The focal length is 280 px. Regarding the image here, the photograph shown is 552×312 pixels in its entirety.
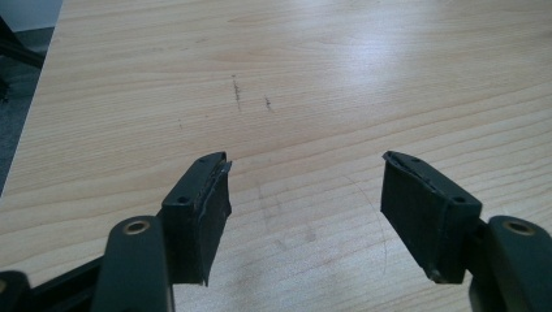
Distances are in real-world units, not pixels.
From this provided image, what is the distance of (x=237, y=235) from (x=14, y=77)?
58.76 inches

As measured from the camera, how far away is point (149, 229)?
0.221 feet

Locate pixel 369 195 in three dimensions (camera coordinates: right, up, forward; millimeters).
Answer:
(54, -23, 165)

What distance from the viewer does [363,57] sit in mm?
238

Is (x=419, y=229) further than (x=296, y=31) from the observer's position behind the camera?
No

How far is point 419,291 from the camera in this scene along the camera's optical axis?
13.5 centimetres

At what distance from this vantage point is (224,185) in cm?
9.6

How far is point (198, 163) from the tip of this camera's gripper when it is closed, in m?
0.04

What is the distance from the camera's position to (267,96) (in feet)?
0.70

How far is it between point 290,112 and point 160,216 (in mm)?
145

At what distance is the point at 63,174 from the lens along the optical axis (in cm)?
17.5

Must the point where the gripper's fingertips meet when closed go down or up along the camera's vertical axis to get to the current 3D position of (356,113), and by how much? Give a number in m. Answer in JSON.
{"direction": "up", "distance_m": 0.038}

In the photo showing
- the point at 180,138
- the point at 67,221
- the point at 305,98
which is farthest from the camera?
the point at 305,98

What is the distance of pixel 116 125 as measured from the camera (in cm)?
19.7

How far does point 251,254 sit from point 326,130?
0.10 metres

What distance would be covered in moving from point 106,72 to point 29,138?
0.244 ft

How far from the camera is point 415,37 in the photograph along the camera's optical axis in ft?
0.84

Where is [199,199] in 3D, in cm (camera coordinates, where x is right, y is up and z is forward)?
(-2.0, -1.2, 7.5)

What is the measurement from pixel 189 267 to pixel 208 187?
22 mm

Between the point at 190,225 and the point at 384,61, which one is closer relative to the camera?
the point at 190,225

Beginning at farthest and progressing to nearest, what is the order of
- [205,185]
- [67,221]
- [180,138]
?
[180,138], [67,221], [205,185]

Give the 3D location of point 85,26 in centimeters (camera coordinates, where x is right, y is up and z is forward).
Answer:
(-18.2, 12.4, 26.7)

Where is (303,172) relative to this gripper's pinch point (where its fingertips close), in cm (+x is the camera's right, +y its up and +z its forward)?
(0.7, -0.2, 6.1)

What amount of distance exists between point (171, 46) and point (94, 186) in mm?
141

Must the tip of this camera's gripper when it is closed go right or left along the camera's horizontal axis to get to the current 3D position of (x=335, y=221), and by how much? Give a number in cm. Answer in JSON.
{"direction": "right", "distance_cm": 2.3}

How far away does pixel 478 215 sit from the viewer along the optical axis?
6.8 cm

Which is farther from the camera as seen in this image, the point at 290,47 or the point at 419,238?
the point at 290,47
